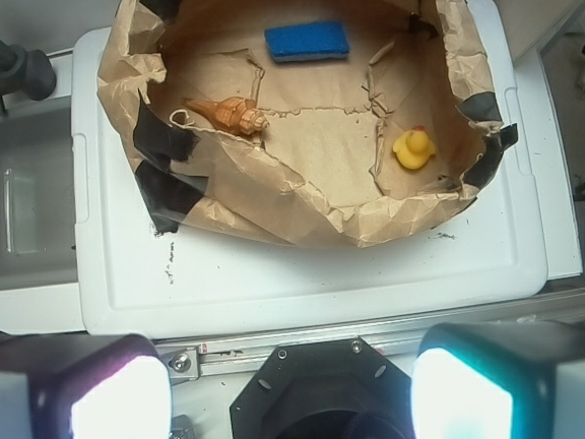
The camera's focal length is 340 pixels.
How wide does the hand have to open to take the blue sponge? 32 millimeters
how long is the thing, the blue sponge 69 millimeters
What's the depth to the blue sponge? 283 millimeters
